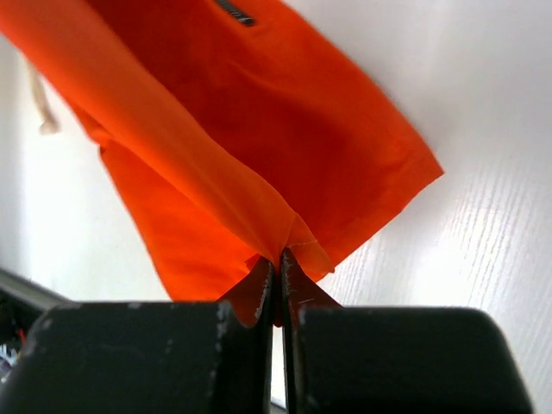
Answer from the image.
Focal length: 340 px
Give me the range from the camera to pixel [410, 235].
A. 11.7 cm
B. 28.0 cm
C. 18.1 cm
B.
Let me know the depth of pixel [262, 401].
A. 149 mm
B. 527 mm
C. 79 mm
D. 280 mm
C.
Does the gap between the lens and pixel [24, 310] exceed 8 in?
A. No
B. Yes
B.
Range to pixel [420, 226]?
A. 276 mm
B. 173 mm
A.
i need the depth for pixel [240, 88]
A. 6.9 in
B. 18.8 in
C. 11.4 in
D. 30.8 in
C.
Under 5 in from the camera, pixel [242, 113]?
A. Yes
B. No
B.
